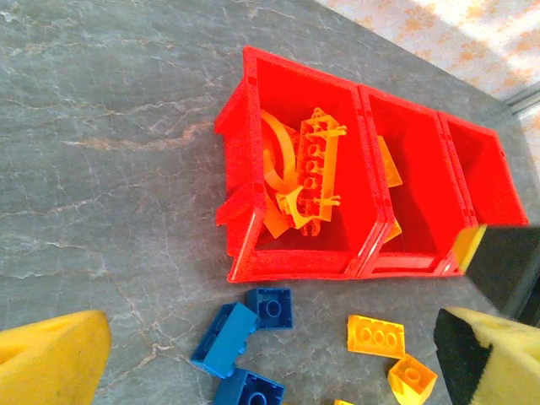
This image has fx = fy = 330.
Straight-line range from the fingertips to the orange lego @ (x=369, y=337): 0.25 m.
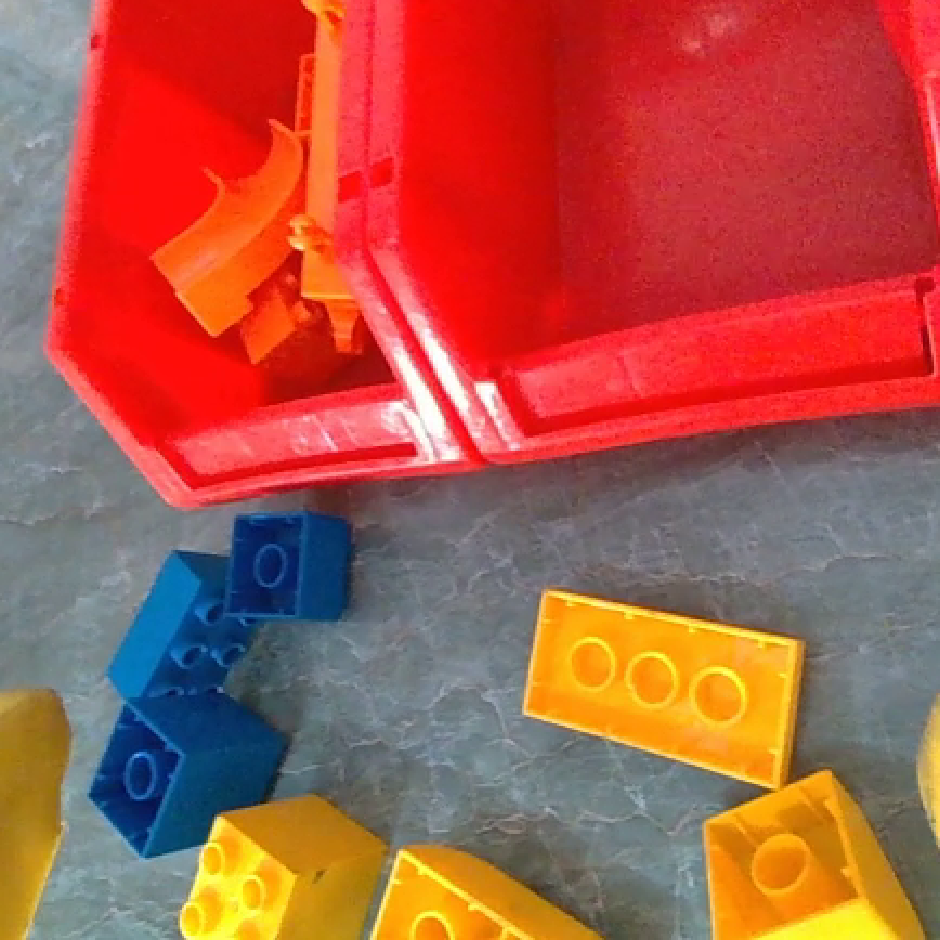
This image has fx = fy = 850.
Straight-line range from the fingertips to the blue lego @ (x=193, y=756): 0.17 m.
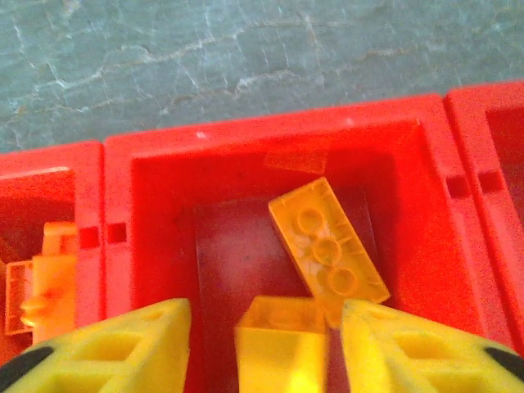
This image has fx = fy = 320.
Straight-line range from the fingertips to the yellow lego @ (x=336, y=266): 0.06 m.
